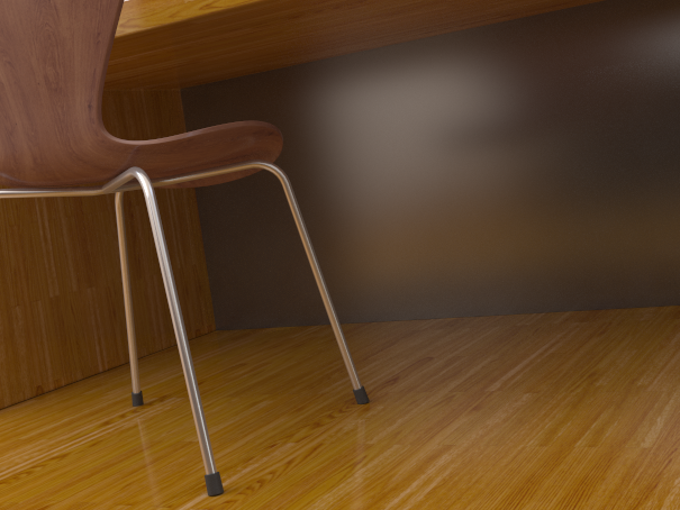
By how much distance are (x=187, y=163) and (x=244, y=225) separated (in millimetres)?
987

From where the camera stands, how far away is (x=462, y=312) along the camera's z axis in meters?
1.99

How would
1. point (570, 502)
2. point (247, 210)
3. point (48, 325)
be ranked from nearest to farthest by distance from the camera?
point (570, 502)
point (48, 325)
point (247, 210)

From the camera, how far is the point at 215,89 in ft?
7.19

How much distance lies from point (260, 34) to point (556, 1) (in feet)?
1.71

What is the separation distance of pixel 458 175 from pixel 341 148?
0.86ft

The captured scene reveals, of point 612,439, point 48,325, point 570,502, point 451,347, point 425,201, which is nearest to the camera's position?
point 570,502

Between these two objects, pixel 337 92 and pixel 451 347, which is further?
pixel 337 92

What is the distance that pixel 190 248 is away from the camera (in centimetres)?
222

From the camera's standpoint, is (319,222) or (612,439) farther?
(319,222)

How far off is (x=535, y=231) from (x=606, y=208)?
0.14 meters

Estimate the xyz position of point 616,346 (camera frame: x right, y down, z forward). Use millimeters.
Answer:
(421, 139, 1536)

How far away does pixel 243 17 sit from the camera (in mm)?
1376

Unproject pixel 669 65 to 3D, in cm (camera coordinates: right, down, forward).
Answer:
(57, -33, 174)

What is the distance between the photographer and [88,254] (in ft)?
6.35

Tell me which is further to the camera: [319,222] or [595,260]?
[319,222]

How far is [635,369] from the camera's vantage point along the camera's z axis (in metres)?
1.38

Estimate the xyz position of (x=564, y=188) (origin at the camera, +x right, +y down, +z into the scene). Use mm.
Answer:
(417, -125, 1860)

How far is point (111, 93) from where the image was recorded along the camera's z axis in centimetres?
203

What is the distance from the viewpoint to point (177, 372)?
184 centimetres

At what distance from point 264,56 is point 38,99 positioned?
0.76m

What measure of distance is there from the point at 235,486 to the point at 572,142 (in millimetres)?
1025

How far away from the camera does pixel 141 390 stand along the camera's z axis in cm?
172
